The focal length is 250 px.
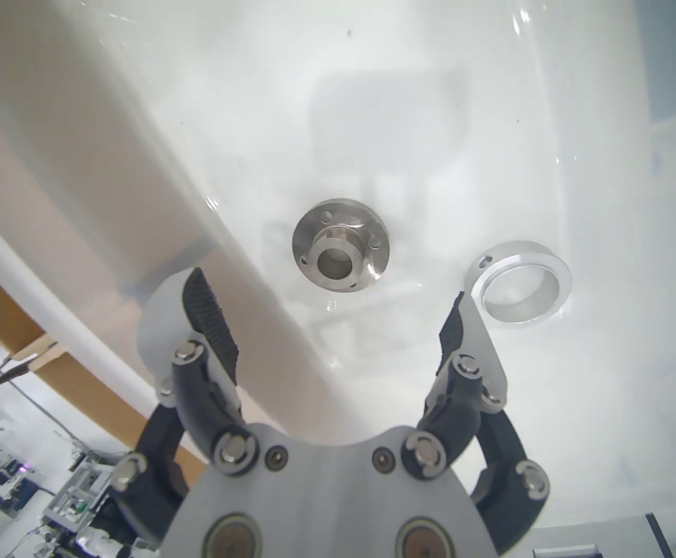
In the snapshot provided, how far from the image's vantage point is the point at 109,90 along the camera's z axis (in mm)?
119

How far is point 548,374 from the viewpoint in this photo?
6.74 inches

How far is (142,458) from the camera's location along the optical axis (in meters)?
0.062

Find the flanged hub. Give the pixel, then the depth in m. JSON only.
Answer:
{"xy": [340, 250], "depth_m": 0.137}

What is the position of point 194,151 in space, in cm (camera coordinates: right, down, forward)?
(-7.6, -7.3, 13.8)

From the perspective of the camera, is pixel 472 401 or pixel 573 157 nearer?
pixel 472 401

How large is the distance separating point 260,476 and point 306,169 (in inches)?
5.10

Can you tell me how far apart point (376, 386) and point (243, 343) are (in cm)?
11.9

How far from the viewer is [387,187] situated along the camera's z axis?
130 millimetres

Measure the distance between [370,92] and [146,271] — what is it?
0.431 ft

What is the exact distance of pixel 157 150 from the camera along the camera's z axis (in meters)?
0.135

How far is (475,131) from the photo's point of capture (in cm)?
11.0

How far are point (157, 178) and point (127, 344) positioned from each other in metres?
0.090

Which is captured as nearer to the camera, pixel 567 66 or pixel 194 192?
pixel 567 66

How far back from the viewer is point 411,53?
3.92 inches

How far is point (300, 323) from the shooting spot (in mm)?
189

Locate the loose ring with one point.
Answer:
(519, 283)

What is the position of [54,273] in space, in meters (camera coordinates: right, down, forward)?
(-0.098, -0.003, 0.083)

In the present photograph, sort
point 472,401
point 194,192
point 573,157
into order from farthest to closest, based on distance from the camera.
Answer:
point 194,192 → point 573,157 → point 472,401
